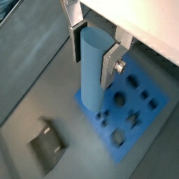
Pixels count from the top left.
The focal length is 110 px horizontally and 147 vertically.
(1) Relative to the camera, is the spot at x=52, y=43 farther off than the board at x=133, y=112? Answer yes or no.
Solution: Yes.
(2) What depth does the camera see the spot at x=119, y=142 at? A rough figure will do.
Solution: 15 inches.
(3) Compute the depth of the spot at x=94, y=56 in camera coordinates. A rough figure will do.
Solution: 5 inches.
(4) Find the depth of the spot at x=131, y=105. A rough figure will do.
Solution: 14 inches.
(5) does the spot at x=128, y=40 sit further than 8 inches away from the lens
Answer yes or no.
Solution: No.
